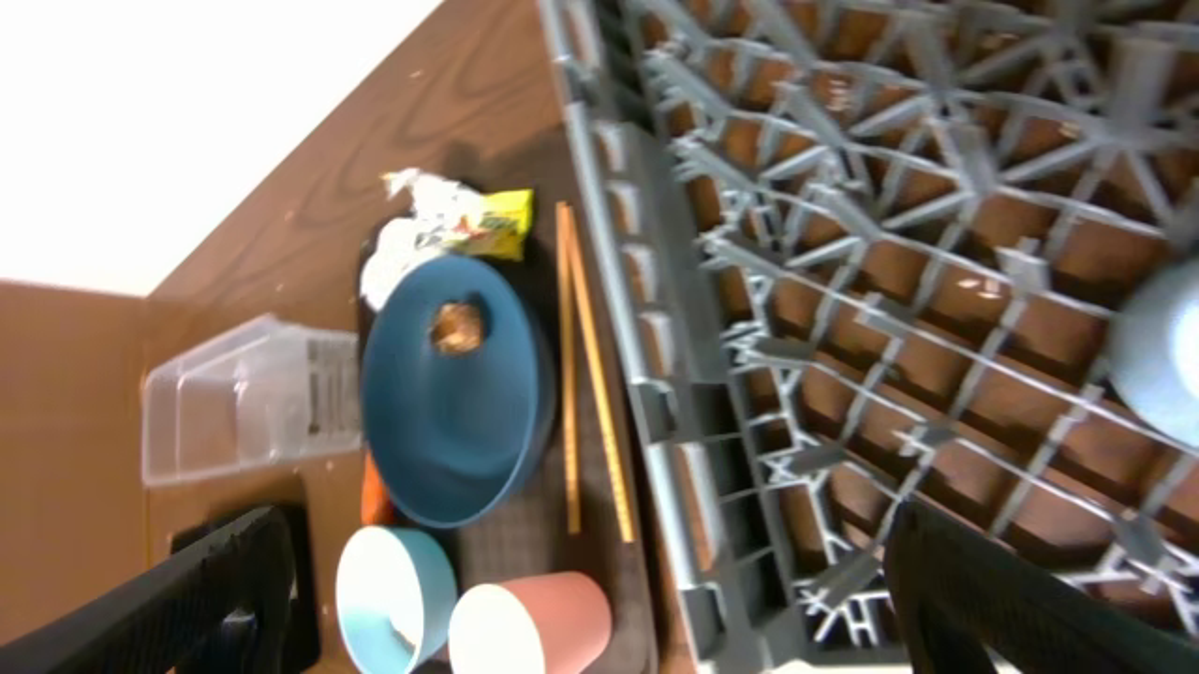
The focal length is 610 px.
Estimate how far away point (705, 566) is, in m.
0.28
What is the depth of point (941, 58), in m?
0.27
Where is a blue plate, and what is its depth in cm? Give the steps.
Pixel: (456, 409)
Edges: (415, 270), (494, 506)
Size in pixels = √((494 − 415)² + (506 − 270)²) = 249 px
Real size ≈ 19.5 cm
Depth = focal length × real size / size in pixels = 610 × 19.5 / 249 = 47.8 cm
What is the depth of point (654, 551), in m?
0.39
